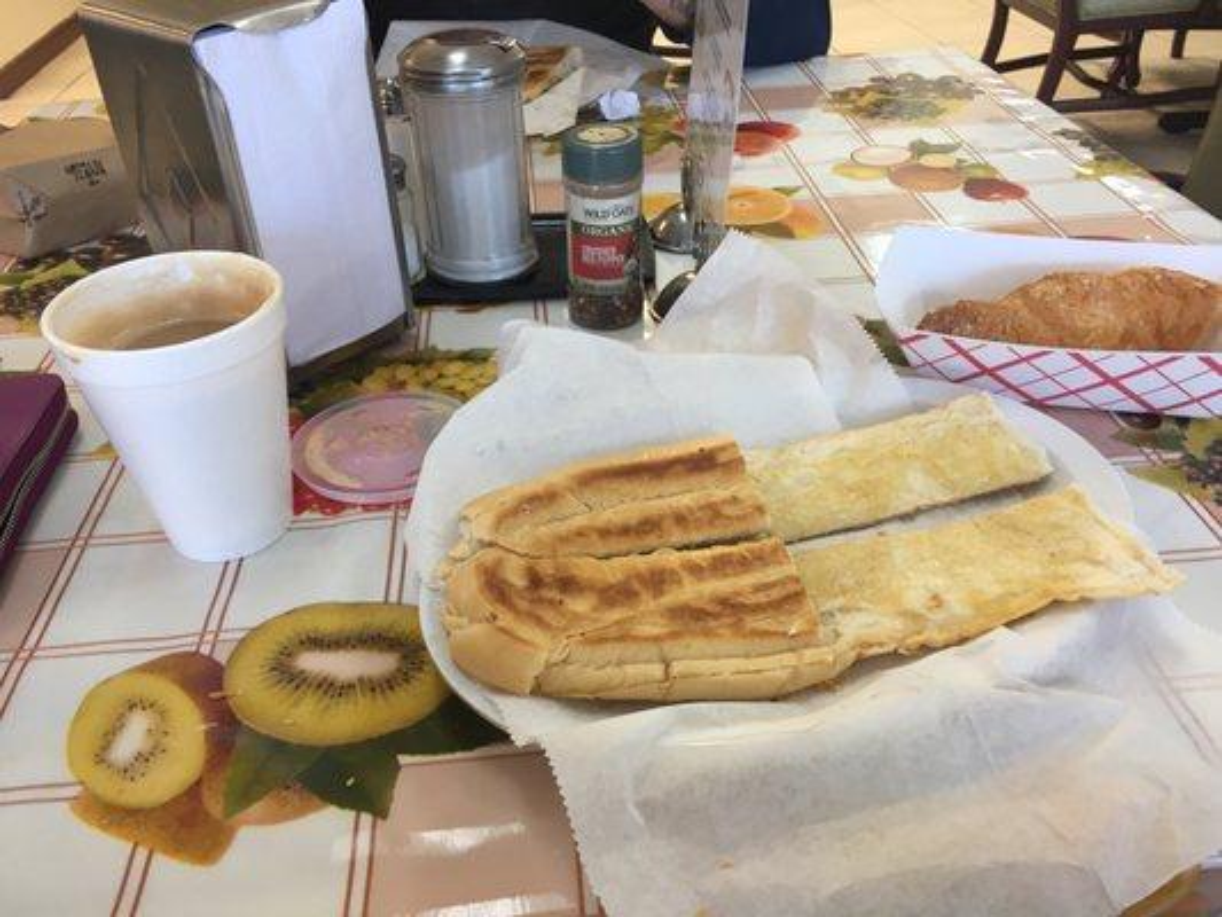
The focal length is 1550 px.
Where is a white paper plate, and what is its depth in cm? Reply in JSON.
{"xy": [922, 393], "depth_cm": 57.9}
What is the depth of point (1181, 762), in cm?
43.8
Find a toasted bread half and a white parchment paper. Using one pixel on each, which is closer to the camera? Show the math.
Toasted bread half: at (776, 604), depth ≈ 47.7 cm
White parchment paper: at (542, 33), depth ≈ 98.2 cm
Depths: 47.7 < 98.2
Answer: toasted bread half
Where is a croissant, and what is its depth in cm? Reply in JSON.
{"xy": [1094, 312], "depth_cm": 60.1}
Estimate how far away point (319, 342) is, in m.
0.62
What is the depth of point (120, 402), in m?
0.49
